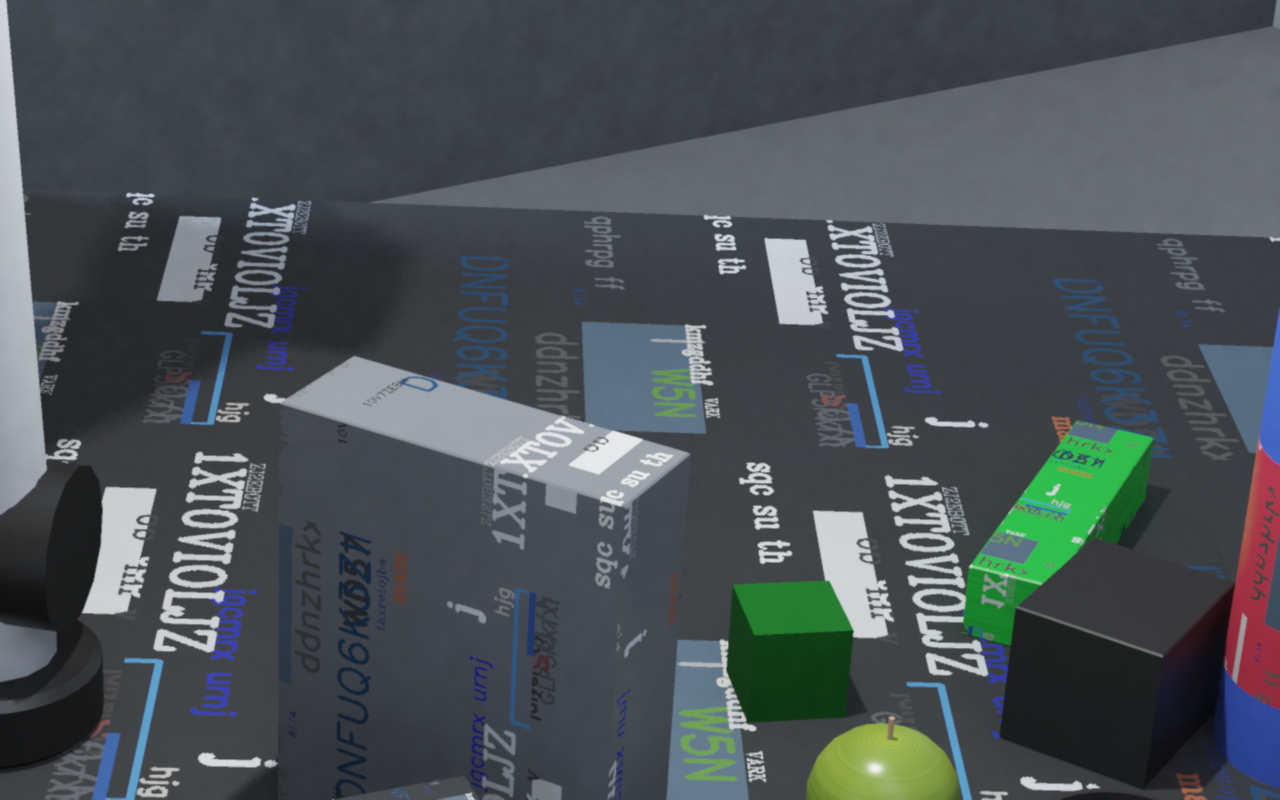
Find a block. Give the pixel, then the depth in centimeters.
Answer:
(789, 651), 140.4 centimeters

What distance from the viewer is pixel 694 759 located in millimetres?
1386

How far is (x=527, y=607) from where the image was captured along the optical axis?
1.225 metres

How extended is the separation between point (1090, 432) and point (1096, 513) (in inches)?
3.70

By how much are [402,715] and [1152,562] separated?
37.7 cm

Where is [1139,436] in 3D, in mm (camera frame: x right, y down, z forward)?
(267, 20, 1626)

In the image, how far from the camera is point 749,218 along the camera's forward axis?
197.6 centimetres

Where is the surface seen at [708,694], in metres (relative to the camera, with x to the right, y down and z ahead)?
(0.032, 0.139, 1.438)

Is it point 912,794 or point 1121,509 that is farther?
point 1121,509

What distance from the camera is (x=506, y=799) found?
4.162ft

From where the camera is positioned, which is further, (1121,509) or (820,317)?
(820,317)

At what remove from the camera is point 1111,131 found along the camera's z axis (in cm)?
437.1

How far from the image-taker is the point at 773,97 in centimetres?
430.4

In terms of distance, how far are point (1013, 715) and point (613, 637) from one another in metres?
0.275

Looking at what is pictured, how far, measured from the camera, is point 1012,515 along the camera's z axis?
1.535 metres

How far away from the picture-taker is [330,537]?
1.262 meters

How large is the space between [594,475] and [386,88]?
9.078ft

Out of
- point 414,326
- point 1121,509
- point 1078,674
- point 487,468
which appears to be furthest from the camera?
point 414,326
